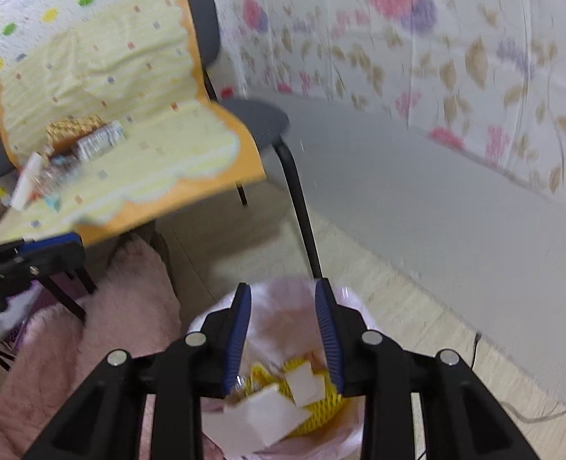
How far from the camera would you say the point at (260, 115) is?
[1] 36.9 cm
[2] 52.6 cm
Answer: 1
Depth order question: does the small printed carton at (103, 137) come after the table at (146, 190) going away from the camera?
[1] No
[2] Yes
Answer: 2
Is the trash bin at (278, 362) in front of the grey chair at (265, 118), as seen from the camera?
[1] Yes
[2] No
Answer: 2
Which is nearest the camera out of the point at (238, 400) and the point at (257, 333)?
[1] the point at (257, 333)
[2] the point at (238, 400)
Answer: 2
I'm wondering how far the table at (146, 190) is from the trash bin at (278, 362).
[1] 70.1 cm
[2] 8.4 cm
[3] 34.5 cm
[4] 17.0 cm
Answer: 3
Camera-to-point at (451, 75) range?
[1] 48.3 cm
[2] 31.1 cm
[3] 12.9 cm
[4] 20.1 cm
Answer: 2
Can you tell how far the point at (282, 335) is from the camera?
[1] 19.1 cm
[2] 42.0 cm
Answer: 2
